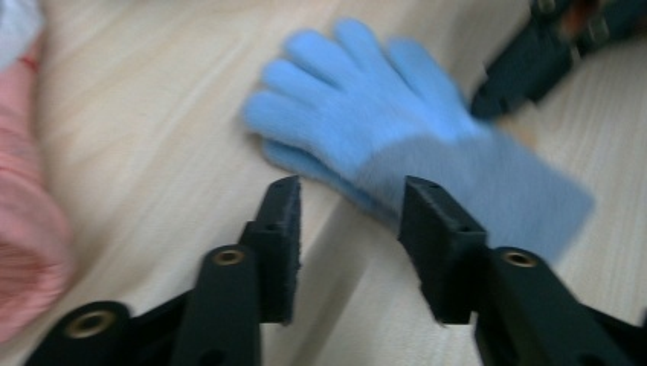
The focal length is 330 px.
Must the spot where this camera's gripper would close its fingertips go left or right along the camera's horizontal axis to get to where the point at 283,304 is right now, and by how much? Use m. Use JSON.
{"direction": "left", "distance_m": 0.019}

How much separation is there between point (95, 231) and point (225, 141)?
0.202ft

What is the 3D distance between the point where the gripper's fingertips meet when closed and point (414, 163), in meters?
0.028

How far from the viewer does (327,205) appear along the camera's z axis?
14.0 centimetres

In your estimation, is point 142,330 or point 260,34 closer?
point 142,330

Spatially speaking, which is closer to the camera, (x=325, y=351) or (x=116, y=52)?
(x=325, y=351)

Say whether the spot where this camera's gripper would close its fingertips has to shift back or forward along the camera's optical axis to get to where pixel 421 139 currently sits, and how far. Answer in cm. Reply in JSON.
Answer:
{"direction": "forward", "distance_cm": 2.0}

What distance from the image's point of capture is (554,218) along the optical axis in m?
0.119

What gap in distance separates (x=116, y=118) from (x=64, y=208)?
0.043 meters

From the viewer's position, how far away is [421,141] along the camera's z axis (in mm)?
133

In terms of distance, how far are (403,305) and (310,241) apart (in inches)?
1.72

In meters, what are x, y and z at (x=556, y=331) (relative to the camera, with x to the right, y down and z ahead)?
(0.035, 0.023, 0.050)

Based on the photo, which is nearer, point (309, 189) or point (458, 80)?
point (309, 189)

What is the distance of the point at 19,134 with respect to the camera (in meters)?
0.115

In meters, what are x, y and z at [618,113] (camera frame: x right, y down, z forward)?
(0.154, -0.036, 0.172)

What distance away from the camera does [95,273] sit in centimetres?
12.2

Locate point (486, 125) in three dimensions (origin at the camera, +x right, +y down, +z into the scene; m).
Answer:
(0.071, -0.025, 0.145)

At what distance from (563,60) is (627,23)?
0.068ft

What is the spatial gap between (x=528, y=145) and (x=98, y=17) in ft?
0.733

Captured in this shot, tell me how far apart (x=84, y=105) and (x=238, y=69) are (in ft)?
0.231

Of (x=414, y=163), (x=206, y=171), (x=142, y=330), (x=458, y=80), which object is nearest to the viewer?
(x=142, y=330)

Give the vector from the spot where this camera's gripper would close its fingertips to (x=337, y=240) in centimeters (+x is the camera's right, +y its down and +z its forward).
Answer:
(-0.4, 1.6, 2.2)

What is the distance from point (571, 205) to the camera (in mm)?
124

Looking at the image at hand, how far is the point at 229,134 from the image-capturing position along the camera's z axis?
0.148m

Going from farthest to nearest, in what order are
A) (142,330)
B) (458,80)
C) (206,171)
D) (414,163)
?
(458,80), (206,171), (414,163), (142,330)

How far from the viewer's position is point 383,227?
0.454ft

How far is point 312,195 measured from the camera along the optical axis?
141mm
